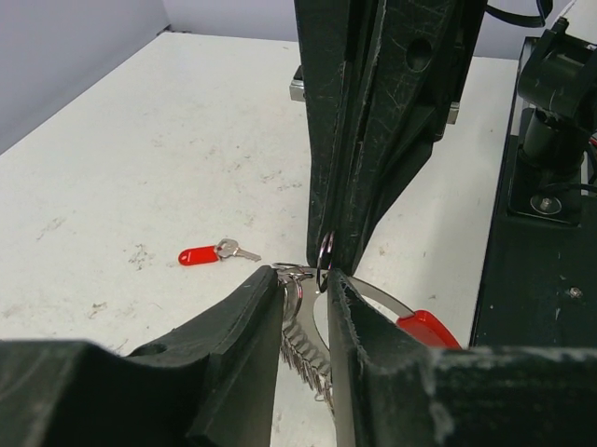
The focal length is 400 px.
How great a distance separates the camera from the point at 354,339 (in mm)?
80

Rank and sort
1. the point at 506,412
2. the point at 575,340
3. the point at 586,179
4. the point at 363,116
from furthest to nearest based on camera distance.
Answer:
the point at 586,179 > the point at 575,340 > the point at 363,116 > the point at 506,412

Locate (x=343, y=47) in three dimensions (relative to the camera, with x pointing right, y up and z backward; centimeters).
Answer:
(1.5, 5.8, -13.3)

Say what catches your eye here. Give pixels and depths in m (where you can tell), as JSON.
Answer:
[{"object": "red-headed key", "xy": [203, 252], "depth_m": 0.443}, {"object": "red sleeve", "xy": [428, 329]}, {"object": "keyring", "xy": [303, 329]}, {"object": "black base plate", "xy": [567, 278], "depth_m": 0.362}]

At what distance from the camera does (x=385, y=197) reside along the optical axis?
16.1 cm

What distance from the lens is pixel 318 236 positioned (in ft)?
0.485

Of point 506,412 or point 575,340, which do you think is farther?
point 575,340

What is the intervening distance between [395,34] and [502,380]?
12.0 centimetres

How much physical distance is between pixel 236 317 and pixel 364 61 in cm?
9.3

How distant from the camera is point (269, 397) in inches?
4.72

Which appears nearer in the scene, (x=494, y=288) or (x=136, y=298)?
(x=494, y=288)

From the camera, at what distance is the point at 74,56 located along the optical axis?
2.462ft

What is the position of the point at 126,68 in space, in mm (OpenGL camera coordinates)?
(-324, 293, -776)

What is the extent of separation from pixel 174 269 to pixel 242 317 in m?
0.364

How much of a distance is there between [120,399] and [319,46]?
0.126 m

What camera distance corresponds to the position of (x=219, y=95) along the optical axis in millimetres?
667

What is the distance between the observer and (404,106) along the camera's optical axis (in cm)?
13.2

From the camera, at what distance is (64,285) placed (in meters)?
0.443
